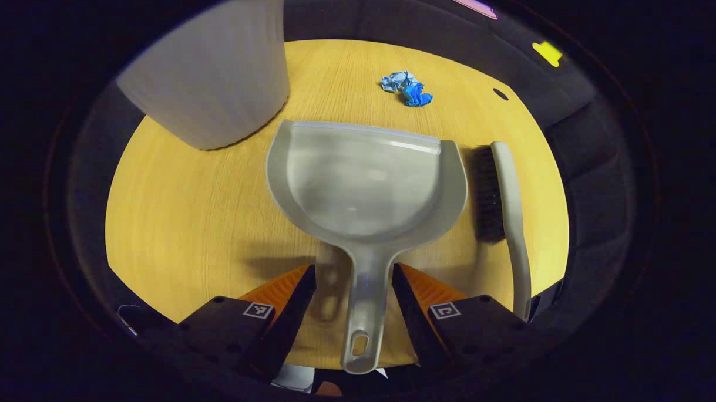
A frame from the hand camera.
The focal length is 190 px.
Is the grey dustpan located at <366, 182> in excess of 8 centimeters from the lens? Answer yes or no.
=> Yes
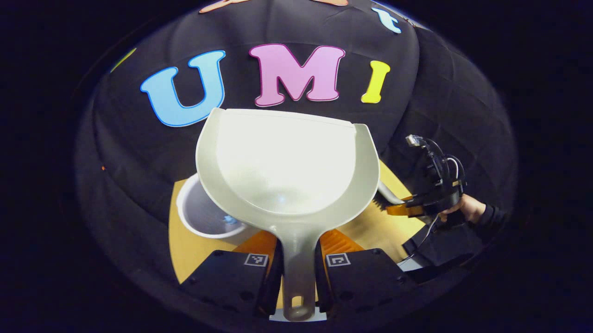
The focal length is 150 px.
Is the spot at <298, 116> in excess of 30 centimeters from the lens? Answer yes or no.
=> No
